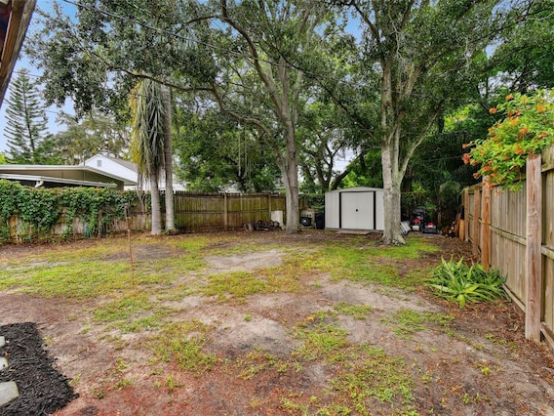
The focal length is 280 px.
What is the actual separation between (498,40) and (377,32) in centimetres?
300

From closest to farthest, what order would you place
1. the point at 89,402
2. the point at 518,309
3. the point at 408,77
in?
the point at 89,402 < the point at 518,309 < the point at 408,77

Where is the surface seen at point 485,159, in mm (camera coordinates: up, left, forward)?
(532, -2290, 3058)

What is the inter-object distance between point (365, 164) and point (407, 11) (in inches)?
364

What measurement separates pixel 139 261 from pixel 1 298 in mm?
2343

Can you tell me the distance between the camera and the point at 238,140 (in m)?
13.1

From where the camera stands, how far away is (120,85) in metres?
7.03

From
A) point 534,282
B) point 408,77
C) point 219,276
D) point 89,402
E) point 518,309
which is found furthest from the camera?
point 408,77

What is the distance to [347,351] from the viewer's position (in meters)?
2.34

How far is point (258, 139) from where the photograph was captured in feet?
44.2

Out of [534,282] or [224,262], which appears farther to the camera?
[224,262]

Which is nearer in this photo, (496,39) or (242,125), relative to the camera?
(496,39)

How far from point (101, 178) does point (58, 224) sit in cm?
514

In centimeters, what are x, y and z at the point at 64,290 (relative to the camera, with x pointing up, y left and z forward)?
(-118, 305, 402)

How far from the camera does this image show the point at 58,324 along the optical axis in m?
2.94

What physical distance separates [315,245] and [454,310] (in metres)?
4.82

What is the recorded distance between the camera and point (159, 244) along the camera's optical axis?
321 inches

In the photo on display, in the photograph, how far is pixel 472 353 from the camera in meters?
2.30

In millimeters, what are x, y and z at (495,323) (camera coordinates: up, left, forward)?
(-1173, -2224, 2824)

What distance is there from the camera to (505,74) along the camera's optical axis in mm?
10483

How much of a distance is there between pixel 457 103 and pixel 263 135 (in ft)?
23.5

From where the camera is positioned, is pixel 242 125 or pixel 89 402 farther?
pixel 242 125

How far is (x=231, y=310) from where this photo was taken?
10.7ft
